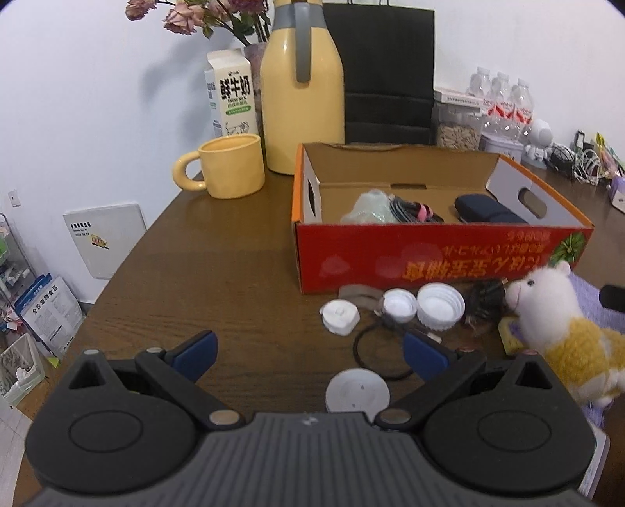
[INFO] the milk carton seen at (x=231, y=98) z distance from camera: 46 centimetres
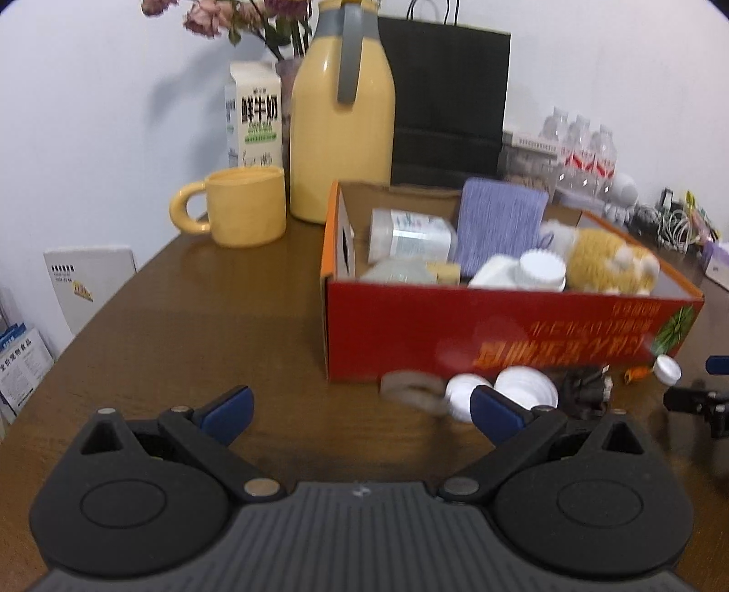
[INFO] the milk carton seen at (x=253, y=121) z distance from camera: 43 centimetres
